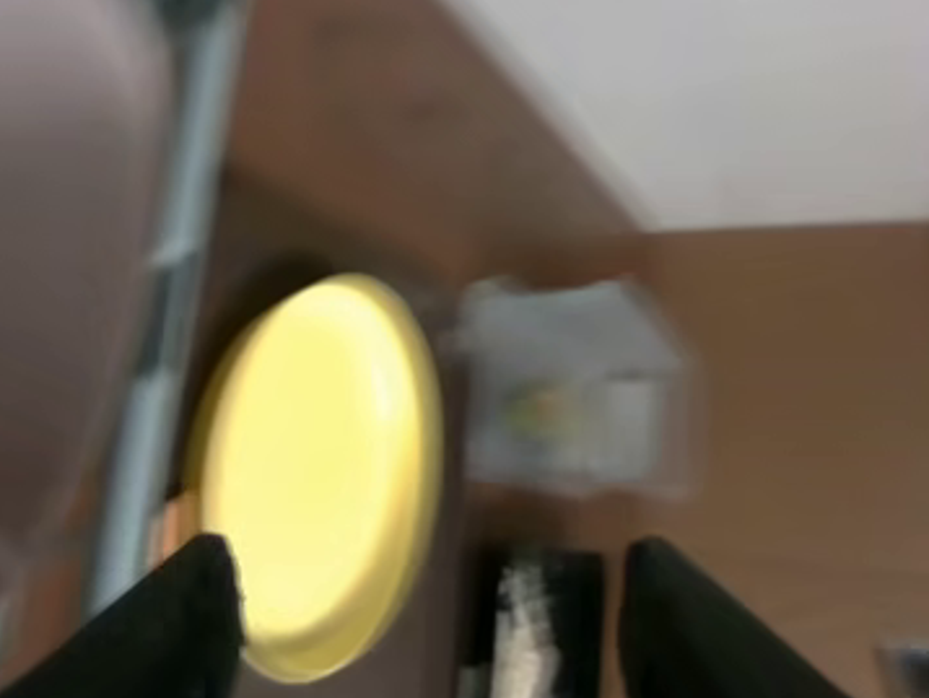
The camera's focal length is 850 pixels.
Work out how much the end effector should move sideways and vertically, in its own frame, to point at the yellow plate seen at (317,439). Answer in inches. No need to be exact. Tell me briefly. Shift 2 inches left and 7 inches down.
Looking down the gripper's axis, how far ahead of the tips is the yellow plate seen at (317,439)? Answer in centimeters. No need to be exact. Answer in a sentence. Moving straight along its axis, the tool tip reaches the level of the yellow plate seen at (317,439) after 29 centimeters.
